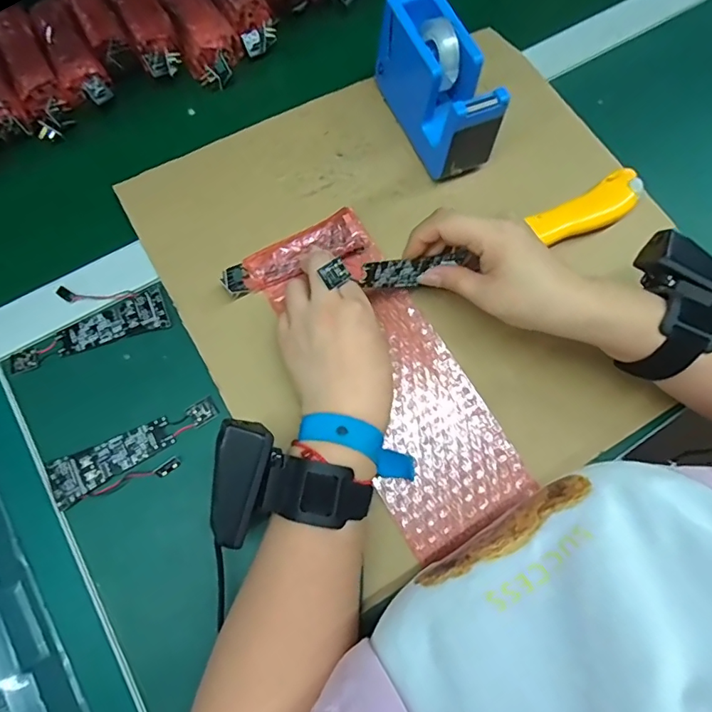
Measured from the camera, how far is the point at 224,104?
1.591 feet

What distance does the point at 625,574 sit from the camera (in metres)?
0.193

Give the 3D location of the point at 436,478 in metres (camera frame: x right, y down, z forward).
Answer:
(0.055, 0.085, 0.342)

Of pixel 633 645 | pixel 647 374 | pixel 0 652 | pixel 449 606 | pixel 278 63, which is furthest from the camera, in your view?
pixel 278 63

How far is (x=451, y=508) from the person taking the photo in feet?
1.108

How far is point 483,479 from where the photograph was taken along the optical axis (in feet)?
1.128

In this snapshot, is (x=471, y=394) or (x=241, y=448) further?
(x=471, y=394)

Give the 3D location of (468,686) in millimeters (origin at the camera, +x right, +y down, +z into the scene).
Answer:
(41, 121, 182)

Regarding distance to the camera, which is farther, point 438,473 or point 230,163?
point 230,163

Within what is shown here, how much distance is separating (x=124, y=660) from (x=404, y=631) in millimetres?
201

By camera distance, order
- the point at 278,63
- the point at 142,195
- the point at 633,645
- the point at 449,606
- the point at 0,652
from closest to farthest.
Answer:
the point at 633,645 → the point at 449,606 → the point at 0,652 → the point at 142,195 → the point at 278,63

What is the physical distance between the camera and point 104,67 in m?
0.430

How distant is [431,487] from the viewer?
0.341 m

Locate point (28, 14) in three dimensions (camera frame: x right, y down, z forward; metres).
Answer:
(-0.300, -0.312, 0.430)

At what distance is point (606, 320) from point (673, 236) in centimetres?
8.1

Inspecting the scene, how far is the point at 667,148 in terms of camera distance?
766mm

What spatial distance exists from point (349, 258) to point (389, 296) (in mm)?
46

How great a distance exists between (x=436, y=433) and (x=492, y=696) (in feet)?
0.613

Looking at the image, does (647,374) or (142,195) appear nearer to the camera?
(647,374)

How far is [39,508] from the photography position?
1.121ft

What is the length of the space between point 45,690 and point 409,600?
0.224 m

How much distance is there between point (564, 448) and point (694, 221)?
25.02 inches

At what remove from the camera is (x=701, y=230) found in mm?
776
